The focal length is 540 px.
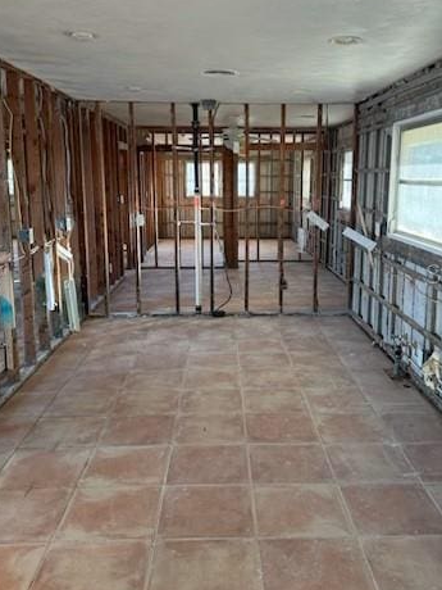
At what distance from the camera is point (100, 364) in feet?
16.0

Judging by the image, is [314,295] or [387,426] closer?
[387,426]

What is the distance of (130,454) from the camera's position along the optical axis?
3.32 m

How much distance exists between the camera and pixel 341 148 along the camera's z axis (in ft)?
28.3

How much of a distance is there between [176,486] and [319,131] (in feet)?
13.8

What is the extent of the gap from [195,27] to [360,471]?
8.87ft

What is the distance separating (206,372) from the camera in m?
4.63

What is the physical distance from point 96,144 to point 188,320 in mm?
2430

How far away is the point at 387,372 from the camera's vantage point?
459 centimetres

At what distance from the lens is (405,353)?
4.58 meters

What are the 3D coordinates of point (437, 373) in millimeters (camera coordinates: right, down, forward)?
(1585, 575, 3898)

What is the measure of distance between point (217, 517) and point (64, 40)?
2.91 m

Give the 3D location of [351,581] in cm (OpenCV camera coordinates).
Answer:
(55, 119, 227)

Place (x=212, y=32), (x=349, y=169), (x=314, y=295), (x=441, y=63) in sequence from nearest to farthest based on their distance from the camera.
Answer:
(x=212, y=32) → (x=441, y=63) → (x=314, y=295) → (x=349, y=169)

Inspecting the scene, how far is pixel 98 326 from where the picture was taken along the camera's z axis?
6075mm

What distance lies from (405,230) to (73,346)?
11.1 feet

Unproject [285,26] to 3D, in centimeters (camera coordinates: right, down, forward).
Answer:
(36, -151, 295)

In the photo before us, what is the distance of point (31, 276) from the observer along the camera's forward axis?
461 centimetres

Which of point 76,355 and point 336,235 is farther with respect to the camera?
point 336,235

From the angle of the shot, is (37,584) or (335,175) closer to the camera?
(37,584)

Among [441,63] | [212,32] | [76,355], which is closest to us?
[212,32]

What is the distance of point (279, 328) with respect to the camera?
5.91 m

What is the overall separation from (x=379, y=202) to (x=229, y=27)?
2861 millimetres
